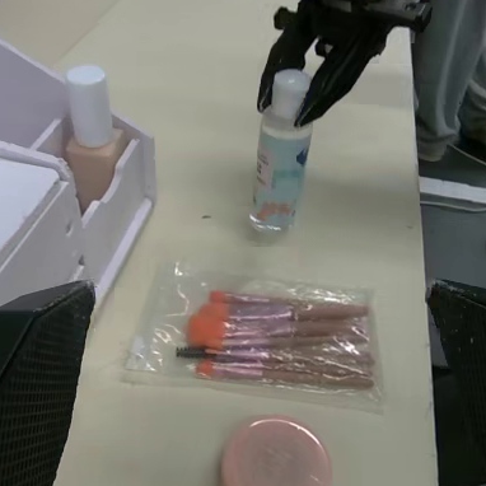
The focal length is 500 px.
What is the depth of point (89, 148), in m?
0.315
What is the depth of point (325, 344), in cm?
30.3
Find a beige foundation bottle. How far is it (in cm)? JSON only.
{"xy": [96, 148], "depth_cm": 31.6}
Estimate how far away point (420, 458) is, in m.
0.254
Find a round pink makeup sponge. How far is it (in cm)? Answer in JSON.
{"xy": [276, 470], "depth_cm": 24.1}
